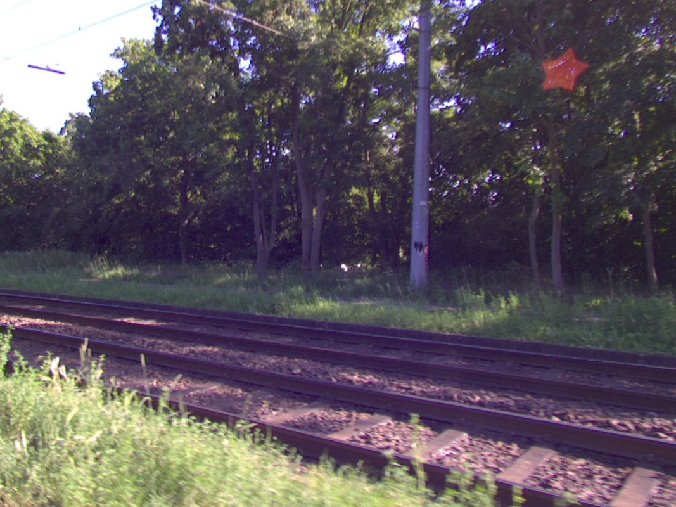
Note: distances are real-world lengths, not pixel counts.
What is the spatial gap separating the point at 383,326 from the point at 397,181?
1830cm

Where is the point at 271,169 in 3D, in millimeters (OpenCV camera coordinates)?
(-2470, -2992, 23046)

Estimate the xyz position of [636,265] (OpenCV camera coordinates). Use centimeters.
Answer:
(971, 35, 2273)

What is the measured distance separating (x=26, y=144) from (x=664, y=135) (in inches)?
1627

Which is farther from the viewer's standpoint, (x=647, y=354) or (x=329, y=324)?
(x=329, y=324)

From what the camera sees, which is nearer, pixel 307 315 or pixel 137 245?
pixel 307 315

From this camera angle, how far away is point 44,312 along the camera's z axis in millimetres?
13960

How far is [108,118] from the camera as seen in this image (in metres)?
28.8

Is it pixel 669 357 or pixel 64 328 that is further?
pixel 64 328

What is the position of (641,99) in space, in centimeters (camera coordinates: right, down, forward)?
(657, -331, 1495)

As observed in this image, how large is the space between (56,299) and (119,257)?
79.4 ft

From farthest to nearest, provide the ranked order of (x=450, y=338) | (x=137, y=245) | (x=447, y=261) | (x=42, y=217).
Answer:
(x=42, y=217)
(x=137, y=245)
(x=447, y=261)
(x=450, y=338)

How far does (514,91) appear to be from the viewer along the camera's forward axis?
1679cm

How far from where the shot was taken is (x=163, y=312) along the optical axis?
1305 cm

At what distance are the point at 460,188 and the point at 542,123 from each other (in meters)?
11.5

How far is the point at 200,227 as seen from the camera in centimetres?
3496

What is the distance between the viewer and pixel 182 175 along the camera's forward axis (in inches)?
1107

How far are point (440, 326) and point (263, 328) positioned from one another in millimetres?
2850

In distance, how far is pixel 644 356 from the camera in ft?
27.2

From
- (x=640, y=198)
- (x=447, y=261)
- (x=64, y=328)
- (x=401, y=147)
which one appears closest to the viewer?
(x=64, y=328)

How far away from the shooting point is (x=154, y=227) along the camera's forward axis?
33.8 m

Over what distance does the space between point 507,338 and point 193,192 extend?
28.3 metres

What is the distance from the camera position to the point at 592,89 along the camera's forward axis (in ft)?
64.1
